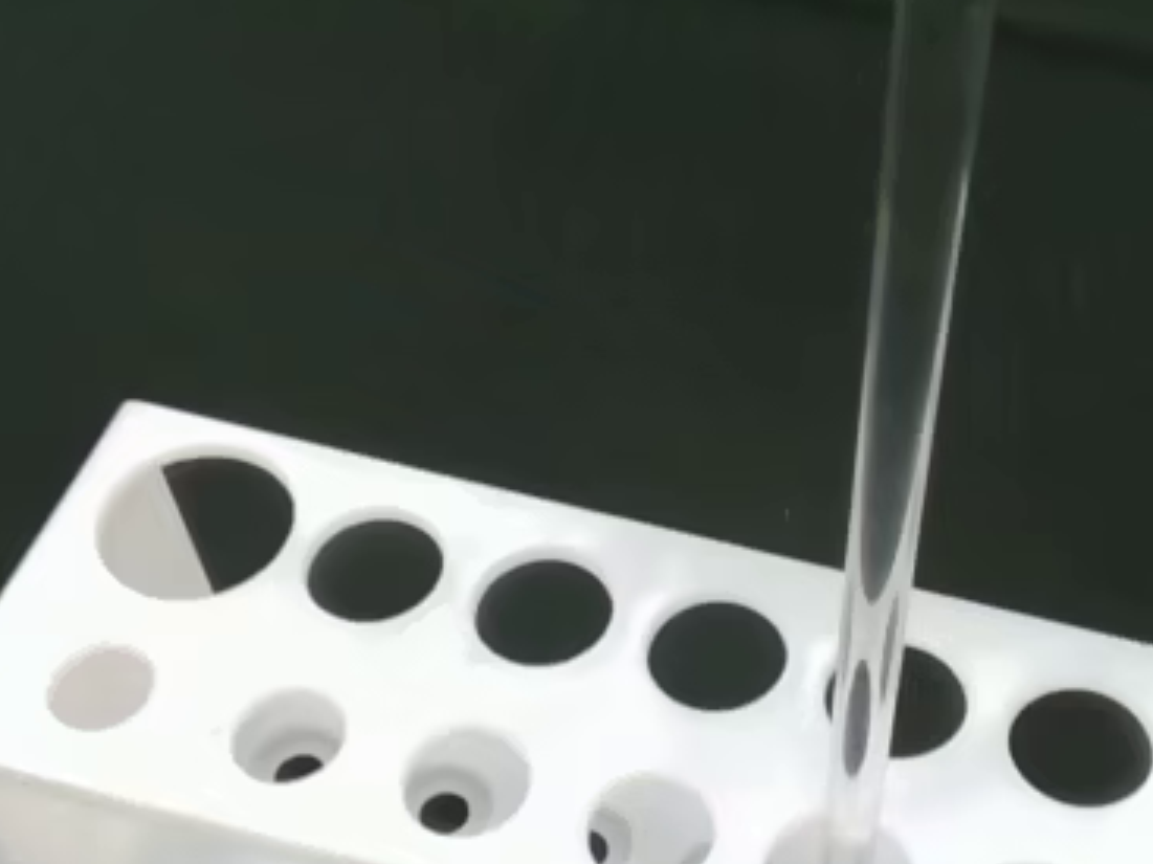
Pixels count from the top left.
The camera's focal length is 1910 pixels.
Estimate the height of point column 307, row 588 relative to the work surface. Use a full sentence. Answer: Measured up from the work surface, point column 307, row 588 is at 90 millimetres.
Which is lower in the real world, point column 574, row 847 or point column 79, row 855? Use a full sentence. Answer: The one that's lower is point column 79, row 855.
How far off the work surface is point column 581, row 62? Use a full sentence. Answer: Point column 581, row 62 is 0 millimetres above the work surface.
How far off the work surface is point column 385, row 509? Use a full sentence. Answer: Relative to the work surface, the height of point column 385, row 509 is 90 millimetres.
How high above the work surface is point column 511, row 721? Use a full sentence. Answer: Measured up from the work surface, point column 511, row 721 is at 92 millimetres.
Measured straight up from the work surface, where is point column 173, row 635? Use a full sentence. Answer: Measured up from the work surface, point column 173, row 635 is at 91 millimetres.
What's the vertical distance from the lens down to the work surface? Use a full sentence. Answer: The camera is 343 millimetres above the work surface.
